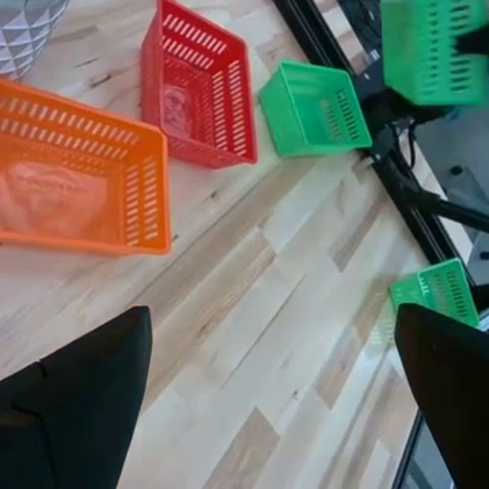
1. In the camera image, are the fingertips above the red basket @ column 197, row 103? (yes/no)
No.
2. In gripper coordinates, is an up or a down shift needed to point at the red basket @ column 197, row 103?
Move the gripper up.
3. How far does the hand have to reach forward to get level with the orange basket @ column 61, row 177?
Roughly 27.5 cm.
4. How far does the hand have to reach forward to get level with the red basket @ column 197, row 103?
Roughly 43.9 cm.
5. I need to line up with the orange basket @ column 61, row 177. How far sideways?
That's 15.7 cm left.
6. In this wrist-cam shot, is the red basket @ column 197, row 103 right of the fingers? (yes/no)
No
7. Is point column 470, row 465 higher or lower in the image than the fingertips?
In the image, point column 470, row 465 appears lower than the fingertips.
